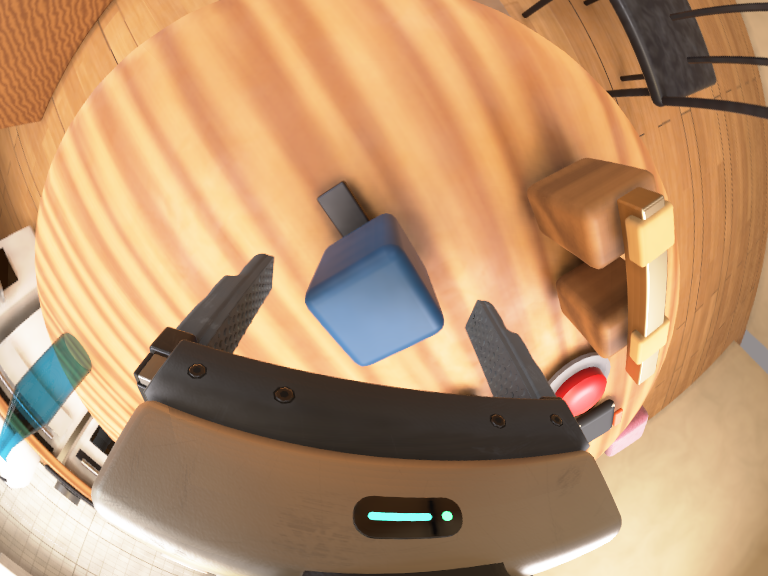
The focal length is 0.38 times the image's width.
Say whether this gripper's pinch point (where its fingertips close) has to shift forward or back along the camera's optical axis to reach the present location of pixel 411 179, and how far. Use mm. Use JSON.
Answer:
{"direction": "forward", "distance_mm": 48}

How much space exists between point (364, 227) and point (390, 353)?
8.4 cm

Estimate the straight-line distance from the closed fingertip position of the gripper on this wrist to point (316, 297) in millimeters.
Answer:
31

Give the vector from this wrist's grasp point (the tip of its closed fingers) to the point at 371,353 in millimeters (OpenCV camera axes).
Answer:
(-3, 33, 7)

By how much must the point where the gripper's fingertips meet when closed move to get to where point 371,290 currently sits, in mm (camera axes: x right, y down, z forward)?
(-2, -2, -12)

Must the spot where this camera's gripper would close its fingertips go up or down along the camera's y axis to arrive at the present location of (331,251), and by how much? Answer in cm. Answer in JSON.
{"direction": "up", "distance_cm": 2.7}

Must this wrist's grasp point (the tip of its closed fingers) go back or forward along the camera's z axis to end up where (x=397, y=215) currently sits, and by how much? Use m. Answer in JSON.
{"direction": "forward", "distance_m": 0.061}

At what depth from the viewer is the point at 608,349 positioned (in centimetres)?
17.0

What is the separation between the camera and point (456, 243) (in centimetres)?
22.5

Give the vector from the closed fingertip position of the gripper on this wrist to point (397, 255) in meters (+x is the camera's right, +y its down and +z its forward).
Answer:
(0.011, -0.018, -0.018)

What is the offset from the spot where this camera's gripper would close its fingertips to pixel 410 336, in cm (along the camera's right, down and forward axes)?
(1.9, 2.3, 0.2)

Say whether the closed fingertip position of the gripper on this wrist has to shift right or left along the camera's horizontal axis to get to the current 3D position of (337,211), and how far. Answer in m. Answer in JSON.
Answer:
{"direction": "left", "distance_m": 0.029}

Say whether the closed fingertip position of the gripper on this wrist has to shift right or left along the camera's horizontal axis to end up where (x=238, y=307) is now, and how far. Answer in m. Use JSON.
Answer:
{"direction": "left", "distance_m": 0.050}

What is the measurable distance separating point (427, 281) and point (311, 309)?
6.9 centimetres

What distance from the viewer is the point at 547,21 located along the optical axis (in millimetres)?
619

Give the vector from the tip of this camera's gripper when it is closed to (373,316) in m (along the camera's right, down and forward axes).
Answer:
(-0.001, 0.011, -0.005)

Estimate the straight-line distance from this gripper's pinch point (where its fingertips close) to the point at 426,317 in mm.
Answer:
29

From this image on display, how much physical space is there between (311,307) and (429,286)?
0.068 metres

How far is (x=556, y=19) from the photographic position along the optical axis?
1.993 feet

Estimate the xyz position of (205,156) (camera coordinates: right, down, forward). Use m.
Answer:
(-0.142, -0.105, 0.183)
